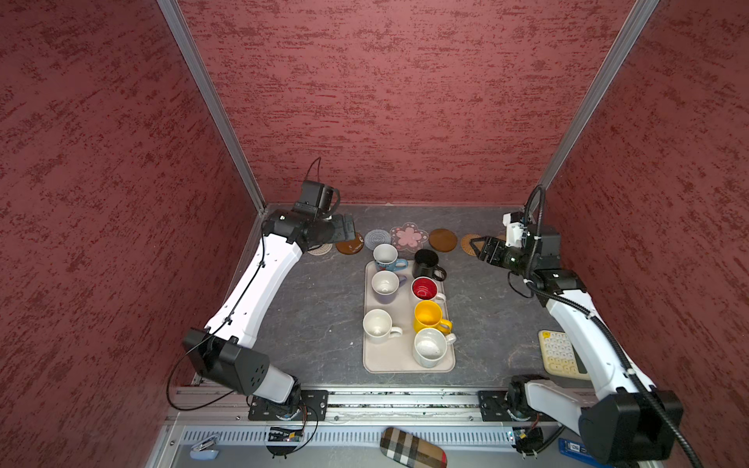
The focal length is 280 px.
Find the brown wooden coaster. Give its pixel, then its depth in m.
(443, 240), 1.115 m
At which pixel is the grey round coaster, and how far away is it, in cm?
(373, 238), 111.6 cm
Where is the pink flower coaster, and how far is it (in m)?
(408, 237), 1.127 m
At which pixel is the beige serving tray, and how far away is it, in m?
(407, 332), 0.882 m
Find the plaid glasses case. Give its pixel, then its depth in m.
(398, 444), 0.677 m
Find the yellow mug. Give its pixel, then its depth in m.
(427, 314), 0.897 m
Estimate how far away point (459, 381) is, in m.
0.803
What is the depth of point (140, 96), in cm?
65.5
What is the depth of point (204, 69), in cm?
84.2
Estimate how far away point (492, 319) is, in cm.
91.8
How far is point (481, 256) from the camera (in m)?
0.718
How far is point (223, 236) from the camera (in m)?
1.007
